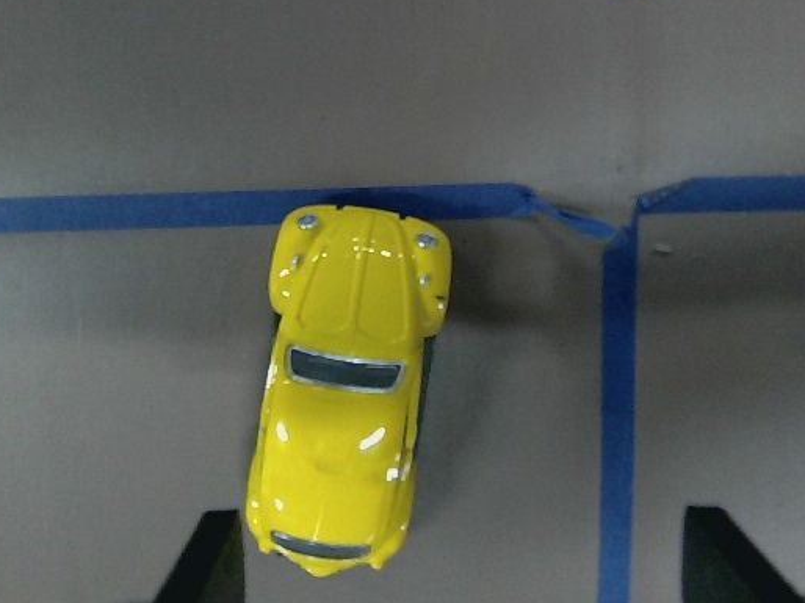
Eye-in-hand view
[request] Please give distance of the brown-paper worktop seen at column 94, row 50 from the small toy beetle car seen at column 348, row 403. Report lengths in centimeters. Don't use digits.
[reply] Twelve centimetres.
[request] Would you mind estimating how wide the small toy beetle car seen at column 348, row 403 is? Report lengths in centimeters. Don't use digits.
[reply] Four centimetres.
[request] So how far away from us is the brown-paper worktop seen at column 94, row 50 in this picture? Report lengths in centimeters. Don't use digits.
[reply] Twenty centimetres.
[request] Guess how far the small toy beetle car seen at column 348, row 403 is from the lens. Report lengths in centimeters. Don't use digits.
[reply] Eighteen centimetres.
